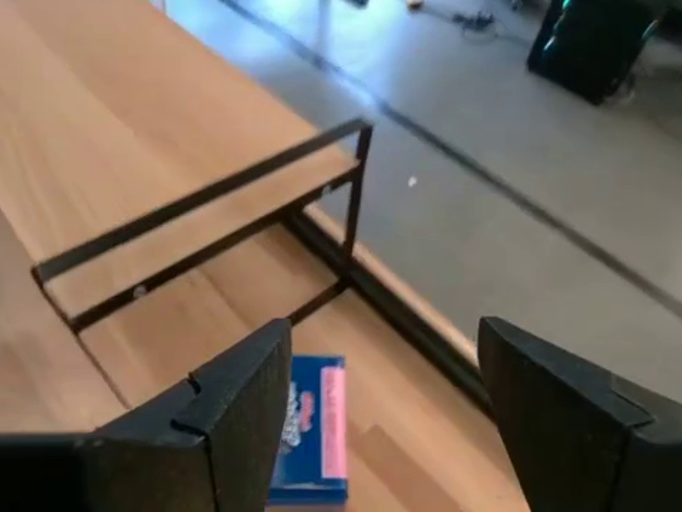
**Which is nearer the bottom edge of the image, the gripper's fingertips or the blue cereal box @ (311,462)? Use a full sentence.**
The blue cereal box @ (311,462) is closer to the bottom edge than the gripper's fingertips.

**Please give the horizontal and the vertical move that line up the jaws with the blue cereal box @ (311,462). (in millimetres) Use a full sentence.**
Getting the TCP in line with the blue cereal box takes 27 millimetres to the left and 107 millimetres down.

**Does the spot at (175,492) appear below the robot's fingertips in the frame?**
Yes.

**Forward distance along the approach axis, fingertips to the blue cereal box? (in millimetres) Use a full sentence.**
Moving straight along its axis, the tool tip reaches the level of the blue cereal box after 68 millimetres.

